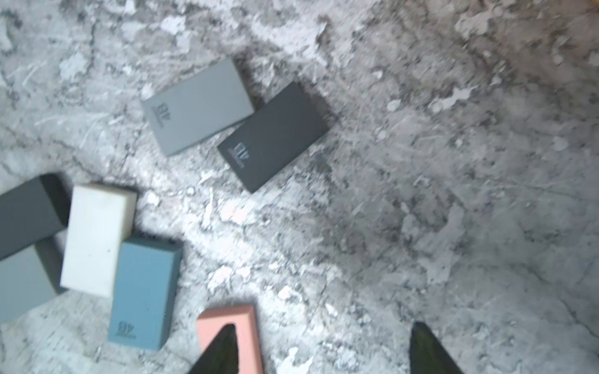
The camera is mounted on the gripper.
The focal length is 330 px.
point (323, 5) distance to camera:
14.1 cm
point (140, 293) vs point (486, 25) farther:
point (140, 293)
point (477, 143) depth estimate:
14.1 cm
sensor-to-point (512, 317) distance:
14.9 cm
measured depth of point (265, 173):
14.5 cm
